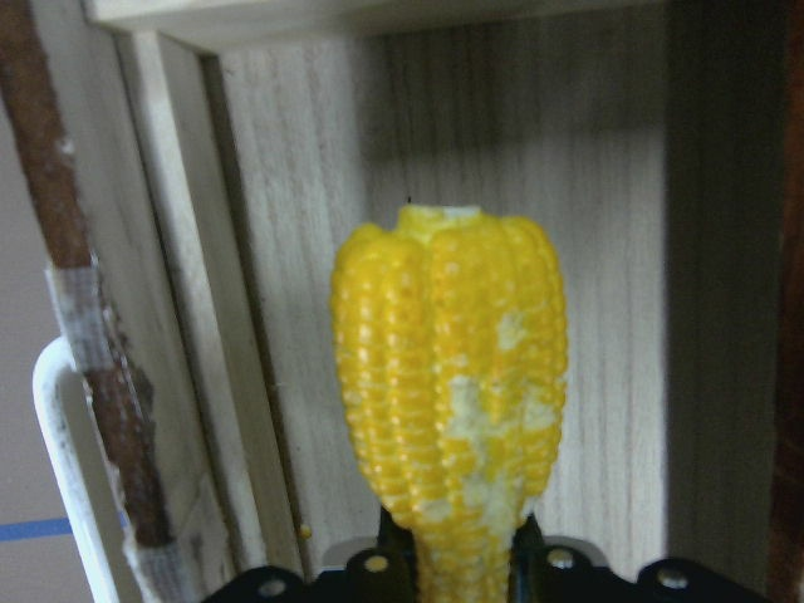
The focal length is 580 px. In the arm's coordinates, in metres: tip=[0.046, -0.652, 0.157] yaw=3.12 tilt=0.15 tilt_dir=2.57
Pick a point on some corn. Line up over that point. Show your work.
Corn: pixel (447, 302)
Where the gripper would land: (427, 450)
Error right in the image ≈ -0.008 m, after correcting for the viewing angle (in raw pixels, the point is right of the landing spot)
Error up in the image ≈ 0.068 m
Image right, in the arm's axes = (cos(yaw), sin(yaw)) = (cos(3.12), sin(3.12)) = (-1.000, 0.022)
Image up, in the arm's axes = (-sin(yaw), cos(yaw)) = (-0.022, -1.000)
Move = error right * image right + error up * image up = -0.008 * (-1.000, 0.022) + 0.068 * (-0.022, -1.000) = (0.007, -0.068) m
Goal = tip + move = (0.046, -0.652) + (0.007, -0.068) = (0.053, -0.720) m
Length of the move = sqrt(0.007^2 + (-0.068)^2) = 0.068 m
Lined up before moving (within 0.02 m)? 0.068 >= 0.02, so no
